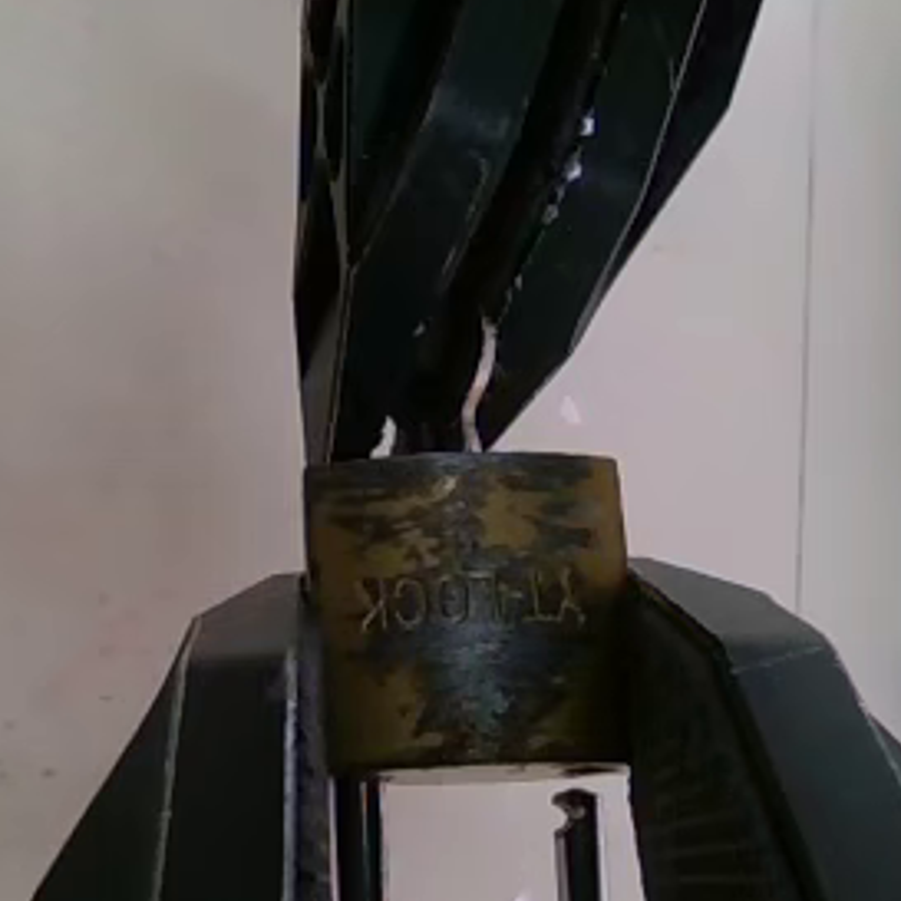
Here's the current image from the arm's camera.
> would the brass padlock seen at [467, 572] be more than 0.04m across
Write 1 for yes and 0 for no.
0
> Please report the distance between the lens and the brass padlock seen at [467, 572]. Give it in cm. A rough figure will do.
9
